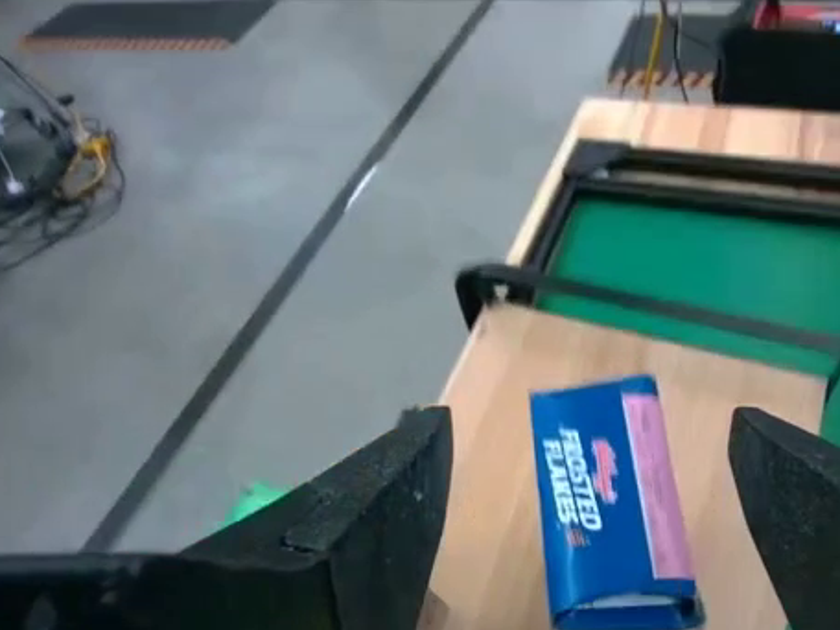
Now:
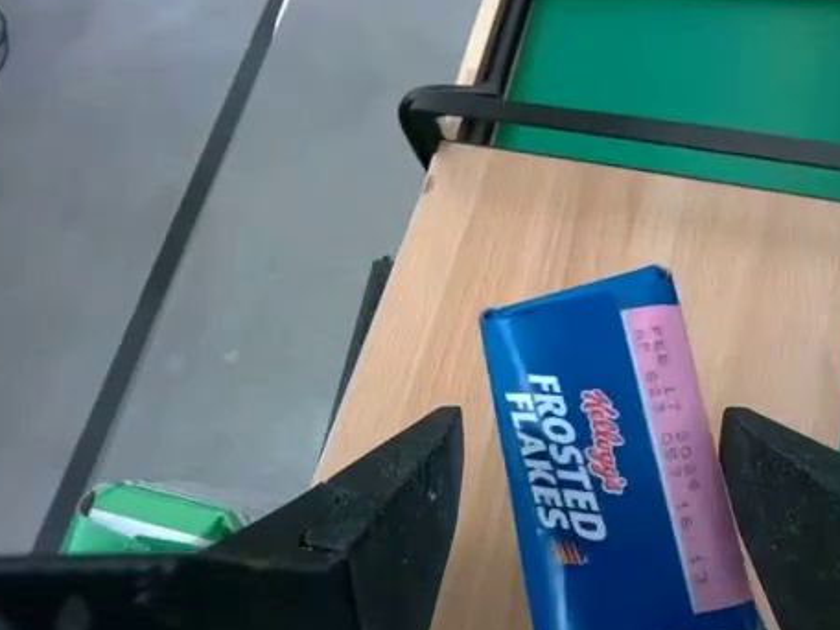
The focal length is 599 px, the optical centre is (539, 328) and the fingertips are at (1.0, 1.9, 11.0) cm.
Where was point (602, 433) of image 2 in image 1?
[604, 467]
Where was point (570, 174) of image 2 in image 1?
[594, 333]
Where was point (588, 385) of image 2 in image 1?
[598, 438]
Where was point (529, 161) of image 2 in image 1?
[563, 320]
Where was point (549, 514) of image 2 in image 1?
[566, 514]
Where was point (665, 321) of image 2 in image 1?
[649, 407]
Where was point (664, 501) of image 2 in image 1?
[640, 509]
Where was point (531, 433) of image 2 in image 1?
[558, 465]
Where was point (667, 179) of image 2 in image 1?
[669, 344]
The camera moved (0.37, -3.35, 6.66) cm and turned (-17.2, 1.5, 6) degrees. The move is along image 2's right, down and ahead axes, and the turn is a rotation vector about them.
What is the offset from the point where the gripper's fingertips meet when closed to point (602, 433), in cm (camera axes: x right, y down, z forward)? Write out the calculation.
In image 1: (604, 467)
Lens distortion: small
Corrected for the turn = (604, 467) rotated by (17.2, -1.5, -6) degrees = (591, 278)
Shift in y = 278 - 433 = -155 px
Pixels from centre = 278 - 328 = -50 px
Depth = (focal length × move down - pixels from centre × move ahead) / shift = (599 × (-3.35) - (-50) × 6.66) / (-155) = (-2006.65 - (-333)) / (-155) = -1673.65 / (-155) = 10.8 cm
Right of the camera = (x - centre x) × depth / focal length = (602 - 539) × 10.8 / 599 = 1.1 cm
Down from the camera = (y - centre y) × depth / focal length = (433 - 328) × 10.8 / 599 = 1.9 cm
From the fingertips = (right, down, depth) - fingertips = (1.1, 1.9, 10.8) - (1.0, 1.9, 11.0) = (0.1, 0.0, -0.2) cm
Would closing now pinch that exact spot? yes
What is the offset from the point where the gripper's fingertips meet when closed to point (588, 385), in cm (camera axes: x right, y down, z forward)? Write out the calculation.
In image 1: (598, 438)
Lens distortion: small
Corrected for the turn = (598, 438) rotated by (17.2, -1.5, -6) degrees = (583, 251)
Shift in y = 251 - 385 = -134 px
Pixels from centre = 251 - 328 = -77 px
Depth = (focal length × move down - pixels from centre × move ahead) / shift = (599 × (-3.35) - (-77) × 6.66) / (-134) = (-2006.65 - (-512.82)) / (-134) = -1493.83 / (-134) = 11.1 cm
Right of the camera = (x - centre x) × depth / focal length = (588 - 539) × 11.1 / 599 = 0.9 cm
Down from the camera = (y - centre y) × depth / focal length = (385 - 328) × 11.1 / 599 = 1.1 cm
From the fingertips = (right, down, depth) - fingertips = (0.9, 1.1, 11.1) - (1.0, 1.9, 11.0) = (-0.1, -0.8, 0.1) cm
Would closing now pinch that exact spot? maybe
